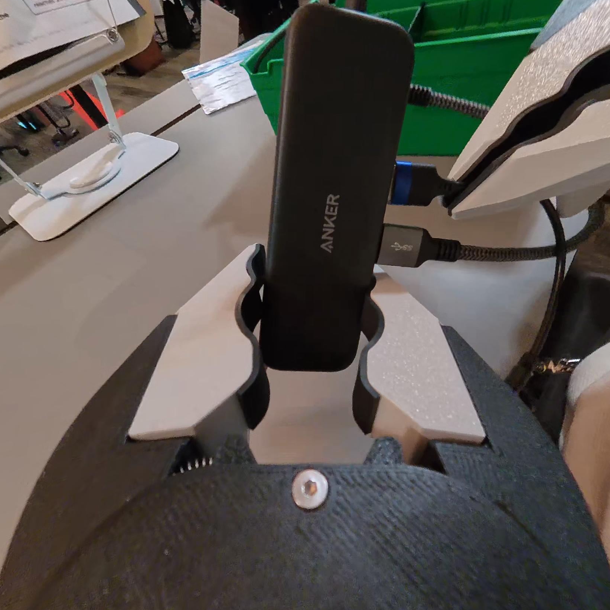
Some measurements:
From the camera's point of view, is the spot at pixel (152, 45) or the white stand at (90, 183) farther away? The spot at pixel (152, 45)
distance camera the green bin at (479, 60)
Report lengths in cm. About 21.2 cm
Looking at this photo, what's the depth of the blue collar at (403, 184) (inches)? About 4.0 in
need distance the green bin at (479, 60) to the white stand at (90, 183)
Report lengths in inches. About 19.0 in
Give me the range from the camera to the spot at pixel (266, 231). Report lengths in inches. About 11.6 in
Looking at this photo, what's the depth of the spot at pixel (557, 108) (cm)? About 10.0 cm
